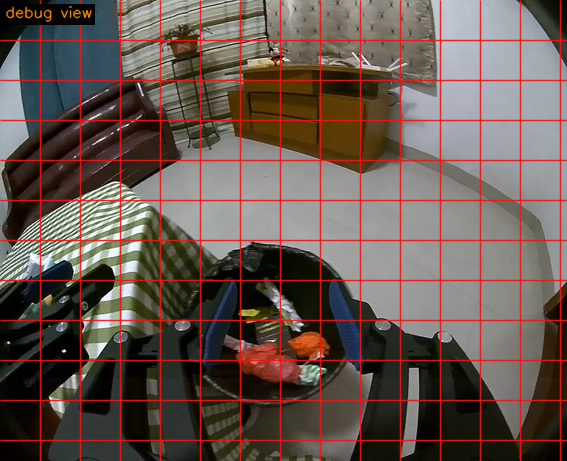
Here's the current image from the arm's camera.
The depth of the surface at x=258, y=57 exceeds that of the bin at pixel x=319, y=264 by 1.37 m.
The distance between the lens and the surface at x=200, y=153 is 1.79 m.
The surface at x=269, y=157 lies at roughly 1.55 m from the camera.
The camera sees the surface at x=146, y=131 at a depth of 1.56 m.
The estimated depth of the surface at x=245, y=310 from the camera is 0.33 m.
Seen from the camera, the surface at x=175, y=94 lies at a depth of 1.68 m.
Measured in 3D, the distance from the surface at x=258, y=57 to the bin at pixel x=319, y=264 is 2.24 m.
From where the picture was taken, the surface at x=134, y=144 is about 1.39 m away.
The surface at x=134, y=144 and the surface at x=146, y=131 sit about 0.26 m from each other.
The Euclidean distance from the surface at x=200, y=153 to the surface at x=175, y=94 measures 0.75 m.
